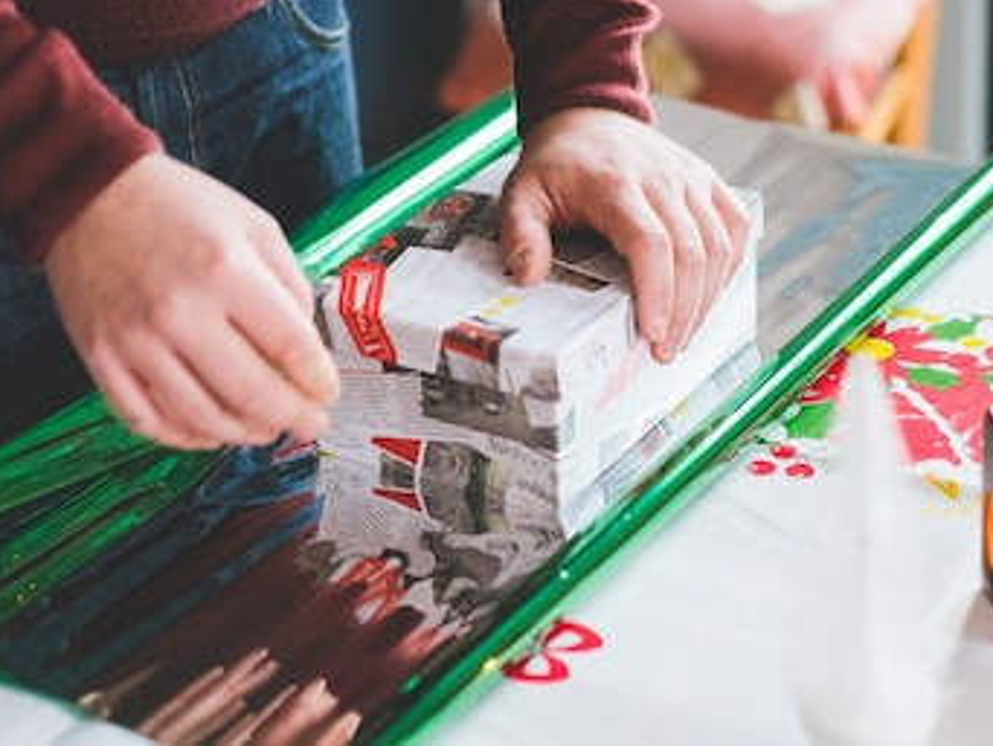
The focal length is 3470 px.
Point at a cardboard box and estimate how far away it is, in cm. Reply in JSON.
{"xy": [509, 370], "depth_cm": 164.8}
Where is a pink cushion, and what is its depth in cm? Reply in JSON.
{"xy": [759, 10], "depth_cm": 306.1}
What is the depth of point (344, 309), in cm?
168.7
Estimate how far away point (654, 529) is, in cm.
172.3
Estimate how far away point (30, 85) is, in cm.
163.1
